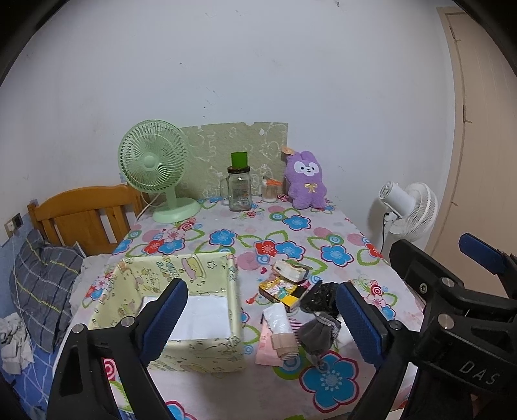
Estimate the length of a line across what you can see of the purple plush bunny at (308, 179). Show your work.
Physical size ≈ 11.7 cm
Edge pixels: (289, 184), (322, 177)
Size in pixels = √((322 - 289)² + (184 - 177)²) = 34 px
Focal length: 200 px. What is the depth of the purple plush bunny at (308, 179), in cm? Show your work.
Depth = focal length · physical size / size in pixels = 200 · 11.7 / 34 = 68.8 cm
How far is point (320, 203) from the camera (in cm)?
65.9
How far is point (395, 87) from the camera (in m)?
0.58
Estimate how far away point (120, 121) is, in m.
0.55
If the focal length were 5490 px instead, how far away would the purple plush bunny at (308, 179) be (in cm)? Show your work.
Depth = focal length · physical size / size in pixels = 5490 · 11.7 / 34 = 1889.2 cm
